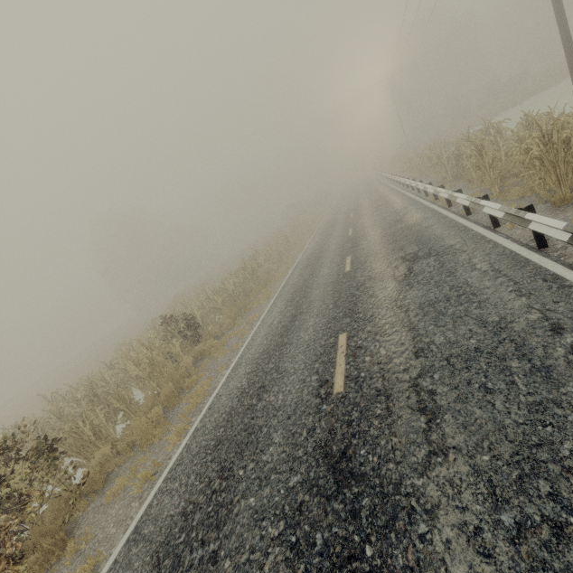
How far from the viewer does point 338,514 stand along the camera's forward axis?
9.40 ft

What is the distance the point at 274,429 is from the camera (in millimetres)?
4575

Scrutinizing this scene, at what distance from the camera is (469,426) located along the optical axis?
2.96 m

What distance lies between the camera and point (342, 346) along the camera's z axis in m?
5.65

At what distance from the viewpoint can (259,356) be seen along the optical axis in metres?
7.60

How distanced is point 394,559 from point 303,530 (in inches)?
37.7

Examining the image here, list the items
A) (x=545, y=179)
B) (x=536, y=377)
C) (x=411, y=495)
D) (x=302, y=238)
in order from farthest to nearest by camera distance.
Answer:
1. (x=302, y=238)
2. (x=545, y=179)
3. (x=536, y=377)
4. (x=411, y=495)

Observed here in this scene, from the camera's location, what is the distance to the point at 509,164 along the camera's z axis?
10.0 meters

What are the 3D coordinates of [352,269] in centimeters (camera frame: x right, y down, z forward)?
(220, -55, 959)

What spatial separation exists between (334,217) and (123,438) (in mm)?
22676

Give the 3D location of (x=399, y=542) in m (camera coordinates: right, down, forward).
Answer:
(0.94, 2.14, 2.40)

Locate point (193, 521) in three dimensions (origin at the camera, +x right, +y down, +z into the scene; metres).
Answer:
(-1.24, 3.14, 3.86)

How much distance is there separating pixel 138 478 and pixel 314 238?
61.2 ft

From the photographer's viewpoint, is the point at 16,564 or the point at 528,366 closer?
the point at 528,366

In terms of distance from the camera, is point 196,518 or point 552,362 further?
point 196,518

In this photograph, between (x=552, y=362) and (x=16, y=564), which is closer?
(x=552, y=362)

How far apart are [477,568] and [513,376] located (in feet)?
6.34

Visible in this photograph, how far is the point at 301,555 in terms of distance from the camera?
2722 millimetres

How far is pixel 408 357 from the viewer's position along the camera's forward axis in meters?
4.35

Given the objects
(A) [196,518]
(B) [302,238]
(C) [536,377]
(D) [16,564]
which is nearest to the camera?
(C) [536,377]
